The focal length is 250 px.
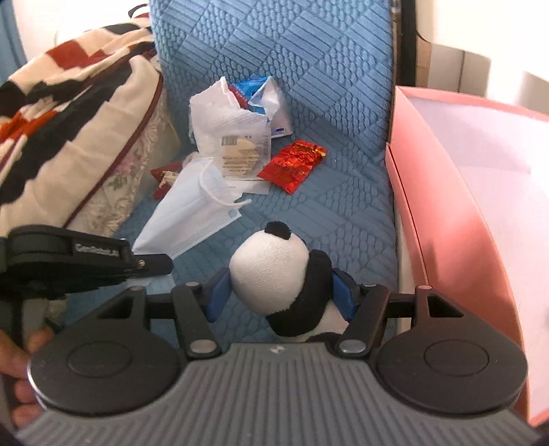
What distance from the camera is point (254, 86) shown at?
34.2cm

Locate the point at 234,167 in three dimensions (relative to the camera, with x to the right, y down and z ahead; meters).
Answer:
(-0.063, -0.060, 0.354)

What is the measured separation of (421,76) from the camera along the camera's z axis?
0.261 metres

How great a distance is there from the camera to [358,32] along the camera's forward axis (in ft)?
0.804

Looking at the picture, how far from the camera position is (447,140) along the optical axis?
290mm

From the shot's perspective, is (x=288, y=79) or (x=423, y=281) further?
(x=288, y=79)

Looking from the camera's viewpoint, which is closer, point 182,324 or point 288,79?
point 182,324

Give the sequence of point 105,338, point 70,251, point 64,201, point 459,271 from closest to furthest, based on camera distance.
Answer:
point 105,338
point 70,251
point 459,271
point 64,201

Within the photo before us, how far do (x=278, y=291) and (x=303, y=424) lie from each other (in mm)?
81

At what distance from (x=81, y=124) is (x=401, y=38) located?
43.2 centimetres

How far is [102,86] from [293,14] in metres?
0.312

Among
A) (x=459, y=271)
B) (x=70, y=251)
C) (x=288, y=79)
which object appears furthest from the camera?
(x=288, y=79)

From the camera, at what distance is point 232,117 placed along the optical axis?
1.092ft

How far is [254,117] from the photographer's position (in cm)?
32.9

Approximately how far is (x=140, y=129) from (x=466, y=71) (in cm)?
128.9

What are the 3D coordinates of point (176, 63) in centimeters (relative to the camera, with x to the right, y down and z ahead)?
(-16.4, -23.4, 33.2)

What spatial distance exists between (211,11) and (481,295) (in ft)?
1.389

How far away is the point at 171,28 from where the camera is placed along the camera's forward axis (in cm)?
29.2

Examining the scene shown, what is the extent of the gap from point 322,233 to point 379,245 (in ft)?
0.206

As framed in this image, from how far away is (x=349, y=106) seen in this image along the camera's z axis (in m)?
0.322

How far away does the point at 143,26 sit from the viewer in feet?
1.734

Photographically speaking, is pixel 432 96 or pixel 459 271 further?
pixel 432 96

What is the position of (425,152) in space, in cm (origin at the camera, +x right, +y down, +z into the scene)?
(12.7, -5.0, 19.0)
